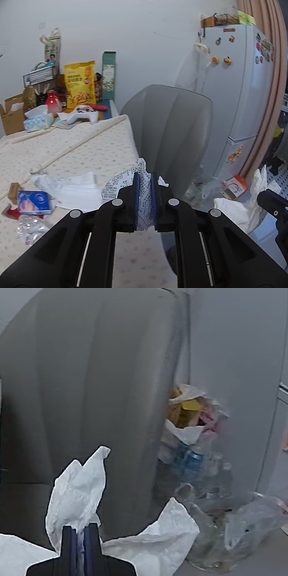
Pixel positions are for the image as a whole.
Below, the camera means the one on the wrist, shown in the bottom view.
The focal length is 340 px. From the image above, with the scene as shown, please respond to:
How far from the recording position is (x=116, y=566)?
0.316 ft

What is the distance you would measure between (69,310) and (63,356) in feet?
0.32

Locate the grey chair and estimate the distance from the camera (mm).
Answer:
(92, 379), 621 mm

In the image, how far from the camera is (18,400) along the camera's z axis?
709mm

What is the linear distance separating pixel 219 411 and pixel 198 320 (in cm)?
33.7

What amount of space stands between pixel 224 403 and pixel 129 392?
74.5 cm

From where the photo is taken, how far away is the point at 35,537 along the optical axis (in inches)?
25.25

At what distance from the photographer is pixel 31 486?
2.518ft

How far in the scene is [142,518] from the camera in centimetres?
52.5

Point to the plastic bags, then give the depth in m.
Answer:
(233, 526), 0.949 m

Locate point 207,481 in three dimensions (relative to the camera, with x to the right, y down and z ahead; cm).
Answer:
(22.2, 16.6, 114.2)

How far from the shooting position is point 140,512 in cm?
51.4

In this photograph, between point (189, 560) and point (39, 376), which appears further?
point (189, 560)

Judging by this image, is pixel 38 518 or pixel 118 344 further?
pixel 38 518

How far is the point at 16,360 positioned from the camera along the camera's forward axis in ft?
2.24

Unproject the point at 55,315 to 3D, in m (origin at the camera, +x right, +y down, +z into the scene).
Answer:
(-0.176, -0.247, 0.654)

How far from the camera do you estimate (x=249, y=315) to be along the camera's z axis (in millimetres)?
924

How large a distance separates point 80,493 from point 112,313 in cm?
50.4

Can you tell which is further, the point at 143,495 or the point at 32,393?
the point at 32,393

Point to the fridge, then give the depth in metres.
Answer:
(282, 292), 0.774 metres
